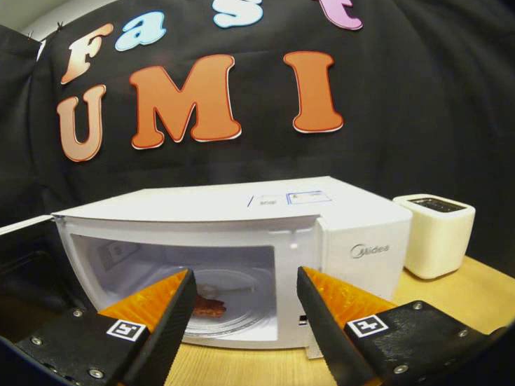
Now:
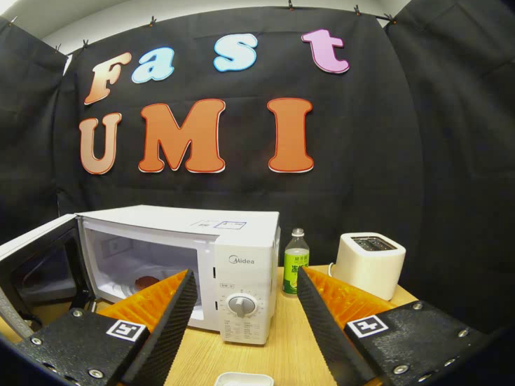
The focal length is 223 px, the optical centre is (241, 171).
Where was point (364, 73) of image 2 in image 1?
[377, 32]
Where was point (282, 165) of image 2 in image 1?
[309, 124]
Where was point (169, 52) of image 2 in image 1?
[159, 15]
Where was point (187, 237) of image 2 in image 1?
[255, 229]
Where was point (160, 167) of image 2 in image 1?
[160, 140]
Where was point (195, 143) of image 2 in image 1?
[202, 106]
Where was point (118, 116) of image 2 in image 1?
[101, 89]
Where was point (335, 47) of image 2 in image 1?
[345, 6]
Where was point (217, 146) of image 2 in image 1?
[229, 107]
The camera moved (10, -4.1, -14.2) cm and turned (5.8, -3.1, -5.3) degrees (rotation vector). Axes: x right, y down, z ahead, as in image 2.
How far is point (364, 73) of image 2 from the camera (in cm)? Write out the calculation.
In image 1: (377, 32)
Lens distortion: too large to triangulate
Depth ≈ 71.9 cm
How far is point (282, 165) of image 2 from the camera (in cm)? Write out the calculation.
In image 1: (309, 124)
Lens distortion: too large to triangulate
Depth ≈ 74.6 cm
